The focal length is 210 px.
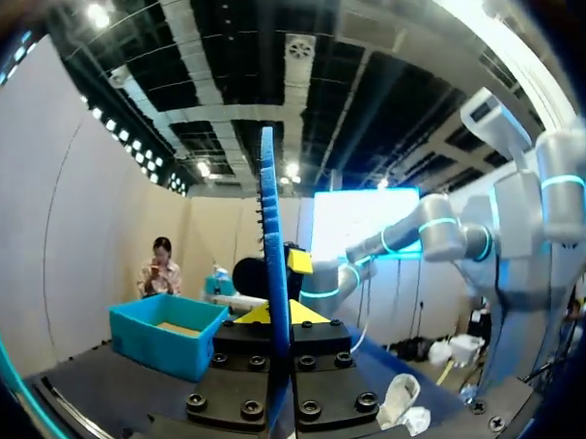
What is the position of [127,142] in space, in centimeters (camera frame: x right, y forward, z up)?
(-432.0, 378.3, 207.7)

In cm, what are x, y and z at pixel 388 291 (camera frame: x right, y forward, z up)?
(116.0, 216.3, -86.5)

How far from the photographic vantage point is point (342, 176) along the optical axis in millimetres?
6130

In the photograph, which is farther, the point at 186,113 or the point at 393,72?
the point at 186,113

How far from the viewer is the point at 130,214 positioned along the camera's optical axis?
5.345 feet

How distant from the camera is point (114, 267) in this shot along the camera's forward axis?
133.1cm

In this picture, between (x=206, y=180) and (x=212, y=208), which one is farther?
(x=206, y=180)

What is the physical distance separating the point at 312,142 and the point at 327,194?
136.05 inches

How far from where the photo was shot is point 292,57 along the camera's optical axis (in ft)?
9.04

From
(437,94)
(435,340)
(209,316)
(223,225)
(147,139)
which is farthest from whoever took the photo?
(147,139)

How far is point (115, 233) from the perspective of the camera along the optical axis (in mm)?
1357

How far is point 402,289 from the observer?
215.6 cm

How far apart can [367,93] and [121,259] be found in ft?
15.60

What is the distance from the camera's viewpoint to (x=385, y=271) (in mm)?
2222

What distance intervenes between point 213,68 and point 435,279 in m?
5.14

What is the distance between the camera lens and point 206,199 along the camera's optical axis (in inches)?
107.82

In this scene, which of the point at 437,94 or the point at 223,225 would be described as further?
the point at 437,94

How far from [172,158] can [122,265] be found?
17.482 feet

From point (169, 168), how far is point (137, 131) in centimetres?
186.3

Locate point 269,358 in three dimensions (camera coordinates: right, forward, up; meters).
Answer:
(-0.008, 0.066, -0.054)

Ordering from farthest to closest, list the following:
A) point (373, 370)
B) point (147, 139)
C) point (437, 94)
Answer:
1. point (147, 139)
2. point (437, 94)
3. point (373, 370)

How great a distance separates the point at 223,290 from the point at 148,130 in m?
5.43

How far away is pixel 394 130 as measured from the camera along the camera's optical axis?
4.13 metres
